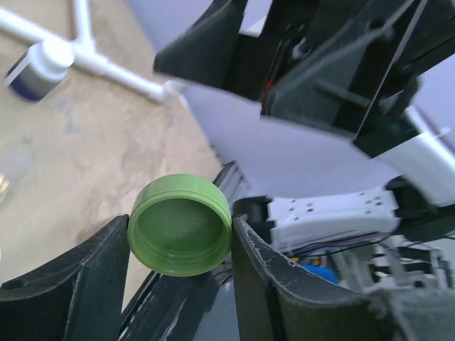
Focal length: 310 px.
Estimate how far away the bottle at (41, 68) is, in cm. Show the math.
Physical size ≈ 9.1 cm
Endpoints: (18, 94), (65, 42)
Size in the image = √((65 − 18)² + (94 − 42)²) = 70 px
Depth = focal length × physical size ÷ size in the image = 310 × 9.1 ÷ 70 = 40.3 cm
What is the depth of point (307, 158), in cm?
77.7
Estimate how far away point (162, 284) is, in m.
0.475
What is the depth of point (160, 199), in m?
0.127
